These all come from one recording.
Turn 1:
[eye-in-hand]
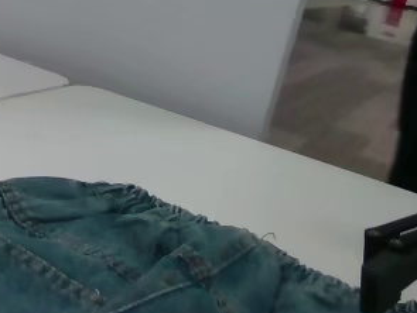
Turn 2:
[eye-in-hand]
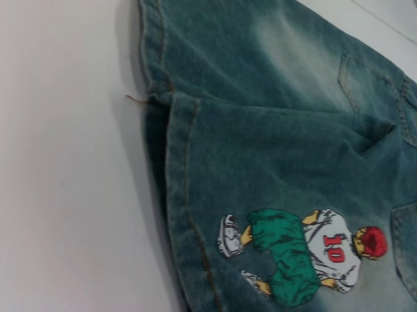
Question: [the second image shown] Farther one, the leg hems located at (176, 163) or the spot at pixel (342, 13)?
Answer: spot at pixel (342, 13)

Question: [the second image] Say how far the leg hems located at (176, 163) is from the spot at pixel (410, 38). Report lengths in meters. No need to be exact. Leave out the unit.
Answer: 0.68

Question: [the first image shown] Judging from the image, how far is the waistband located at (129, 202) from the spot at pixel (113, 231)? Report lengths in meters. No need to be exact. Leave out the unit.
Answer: 0.04

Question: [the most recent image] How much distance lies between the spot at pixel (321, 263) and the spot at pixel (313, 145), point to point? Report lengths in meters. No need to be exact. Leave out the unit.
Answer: 0.09

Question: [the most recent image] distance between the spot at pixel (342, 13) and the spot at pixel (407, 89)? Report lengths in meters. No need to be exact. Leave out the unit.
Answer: 0.13

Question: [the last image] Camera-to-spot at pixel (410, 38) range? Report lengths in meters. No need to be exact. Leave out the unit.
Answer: 0.73

